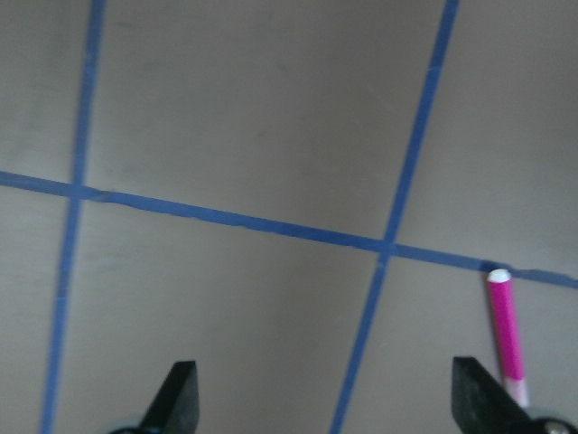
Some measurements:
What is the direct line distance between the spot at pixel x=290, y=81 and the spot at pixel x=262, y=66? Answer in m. 0.02 metres.
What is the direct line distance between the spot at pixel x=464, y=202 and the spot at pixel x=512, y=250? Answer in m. 0.06 metres.
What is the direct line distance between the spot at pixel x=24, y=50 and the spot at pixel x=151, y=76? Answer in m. 0.09 metres.
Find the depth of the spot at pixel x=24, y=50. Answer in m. 0.28 metres.
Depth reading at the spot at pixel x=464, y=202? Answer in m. 0.32 metres.
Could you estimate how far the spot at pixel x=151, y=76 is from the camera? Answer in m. 0.29 metres.
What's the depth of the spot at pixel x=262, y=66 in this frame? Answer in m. 0.29 metres.
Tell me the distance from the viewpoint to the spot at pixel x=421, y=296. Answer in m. 0.34 metres.
